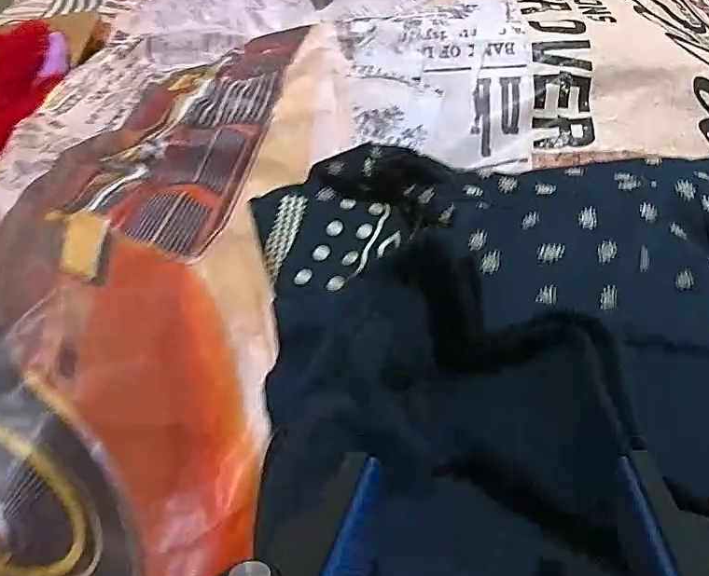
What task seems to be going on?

The gripper seems to be handling or folding cloth.

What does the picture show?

A dark navy garment or cloth with pale patterned marks lies on a colourful printed fabric, with blue-edged gripper fingers at the bottom.

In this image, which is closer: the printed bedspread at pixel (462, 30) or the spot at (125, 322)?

the spot at (125, 322)

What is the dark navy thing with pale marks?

It is a piece of fabric, probably a garment.

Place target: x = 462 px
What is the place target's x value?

462 px

